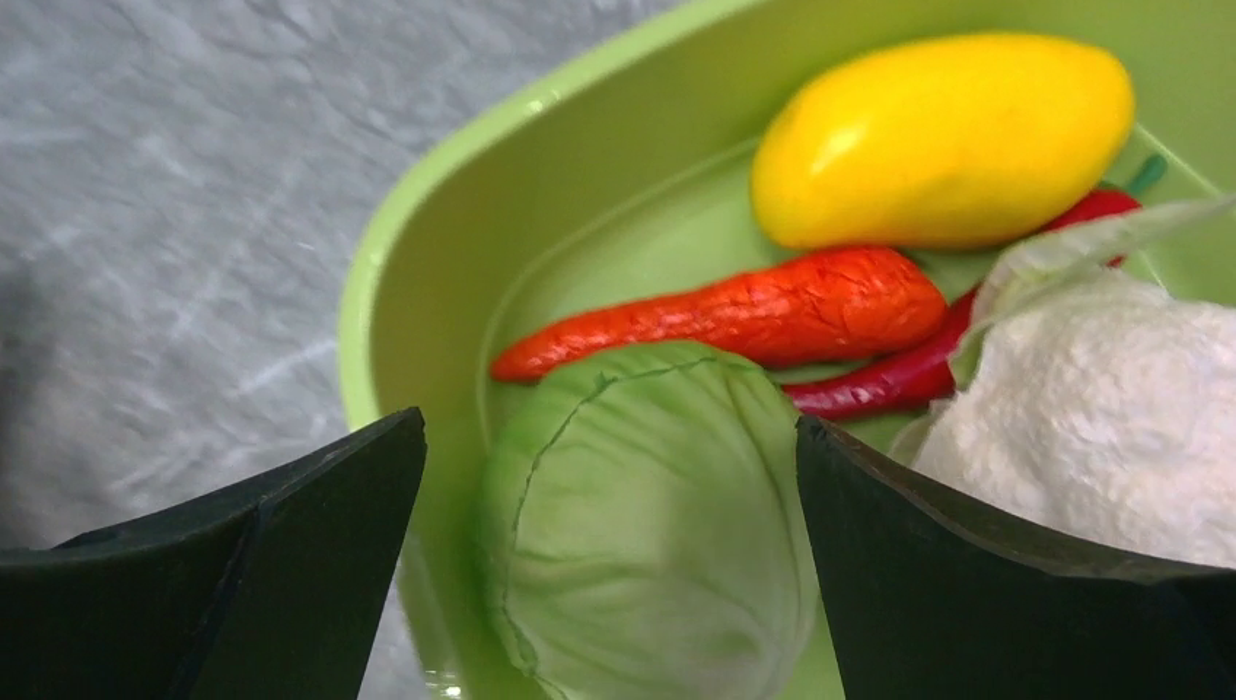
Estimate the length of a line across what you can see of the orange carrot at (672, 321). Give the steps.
True size ≈ 13.0 cm
Edges: (524, 338), (940, 293)
Size in the image = √((940 − 524)² + (338 − 293)²) = 418 px
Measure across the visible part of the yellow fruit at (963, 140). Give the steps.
True size ≈ 10.7 cm
Edges: (763, 140), (1125, 140)
Size in the image = 1125 − 763 = 362 px
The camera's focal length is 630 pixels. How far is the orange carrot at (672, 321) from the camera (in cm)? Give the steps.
Distance = focal length × true size ÷ size in the image = 630 × 13.0 ÷ 418 = 19.6 cm
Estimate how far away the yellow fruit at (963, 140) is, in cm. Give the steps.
Distance = focal length × true size ÷ size in the image = 630 × 10.7 ÷ 362 = 18.6 cm
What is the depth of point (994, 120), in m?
0.179
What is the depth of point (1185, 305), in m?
0.148
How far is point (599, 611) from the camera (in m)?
0.132
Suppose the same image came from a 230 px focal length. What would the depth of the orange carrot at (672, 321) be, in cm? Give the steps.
Distance = focal length × true size ÷ size in the image = 230 × 13.0 ÷ 418 = 7.2 cm
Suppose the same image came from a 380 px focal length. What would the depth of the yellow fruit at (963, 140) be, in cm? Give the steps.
Distance = focal length × true size ÷ size in the image = 380 × 10.7 ÷ 362 = 11.2 cm
